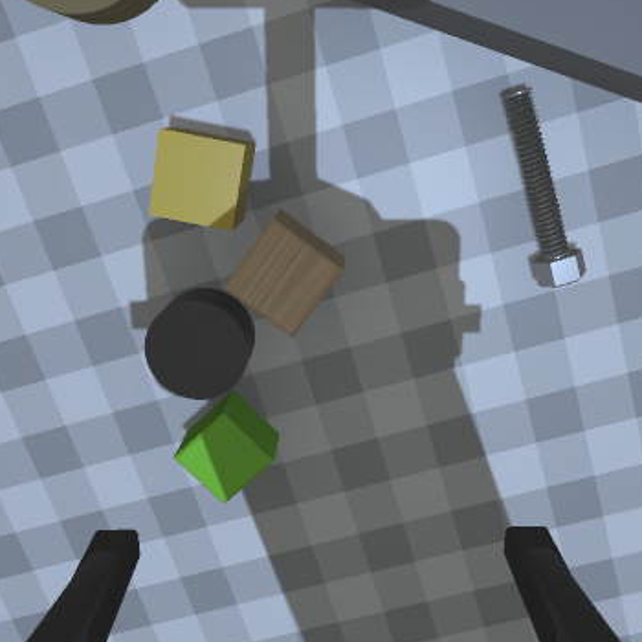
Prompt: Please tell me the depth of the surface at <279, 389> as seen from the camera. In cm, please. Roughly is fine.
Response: The depth is 29 centimetres.

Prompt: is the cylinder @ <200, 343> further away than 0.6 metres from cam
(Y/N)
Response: N.

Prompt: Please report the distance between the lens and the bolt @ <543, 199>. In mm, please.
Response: Its depth is about 255 millimetres.

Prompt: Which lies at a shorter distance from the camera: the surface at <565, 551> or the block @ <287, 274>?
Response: The block @ <287, 274> is in front.

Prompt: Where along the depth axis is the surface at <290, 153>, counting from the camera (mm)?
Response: Around 266 millimetres.

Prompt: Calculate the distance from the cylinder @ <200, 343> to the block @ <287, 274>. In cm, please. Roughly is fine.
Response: About 4 centimetres.

